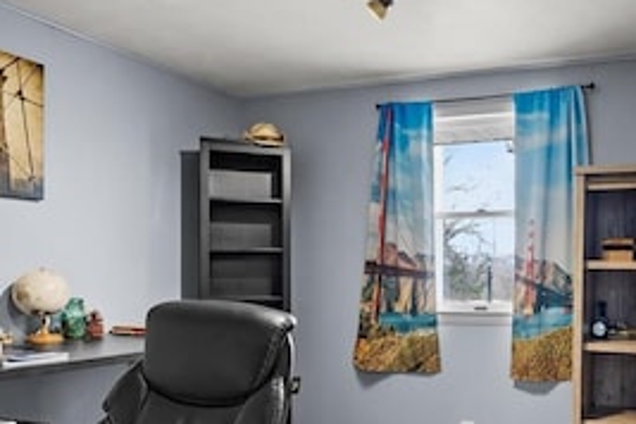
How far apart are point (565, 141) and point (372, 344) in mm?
1727

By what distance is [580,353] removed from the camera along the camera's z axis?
111 inches

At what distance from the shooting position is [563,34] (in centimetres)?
303

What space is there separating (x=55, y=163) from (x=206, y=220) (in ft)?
2.58

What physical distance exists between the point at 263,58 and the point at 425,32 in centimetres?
108

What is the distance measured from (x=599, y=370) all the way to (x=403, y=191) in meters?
1.60

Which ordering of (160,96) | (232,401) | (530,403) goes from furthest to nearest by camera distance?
1. (160,96)
2. (530,403)
3. (232,401)

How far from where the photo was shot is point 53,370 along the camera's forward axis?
2742mm

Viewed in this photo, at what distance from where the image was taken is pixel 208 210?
13.3 feet

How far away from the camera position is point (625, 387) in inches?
119

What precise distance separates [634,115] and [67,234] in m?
3.07

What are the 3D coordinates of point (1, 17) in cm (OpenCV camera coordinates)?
(-136, -88, 344)

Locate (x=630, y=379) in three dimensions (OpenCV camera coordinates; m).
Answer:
(1.68, 0.91, 3.01)

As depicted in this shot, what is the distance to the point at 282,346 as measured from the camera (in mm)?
1873

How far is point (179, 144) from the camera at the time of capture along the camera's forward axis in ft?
14.1

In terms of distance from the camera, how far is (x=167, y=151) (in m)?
4.22

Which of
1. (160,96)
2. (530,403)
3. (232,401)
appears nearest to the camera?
(232,401)

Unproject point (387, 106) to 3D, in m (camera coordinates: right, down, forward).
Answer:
(0.47, -0.66, 3.97)

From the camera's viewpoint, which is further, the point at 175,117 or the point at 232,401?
the point at 175,117

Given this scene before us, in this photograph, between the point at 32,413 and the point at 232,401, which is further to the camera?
the point at 32,413

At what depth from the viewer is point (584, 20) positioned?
2831 mm

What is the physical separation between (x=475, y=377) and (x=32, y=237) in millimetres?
2403

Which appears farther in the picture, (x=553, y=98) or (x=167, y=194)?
(x=167, y=194)
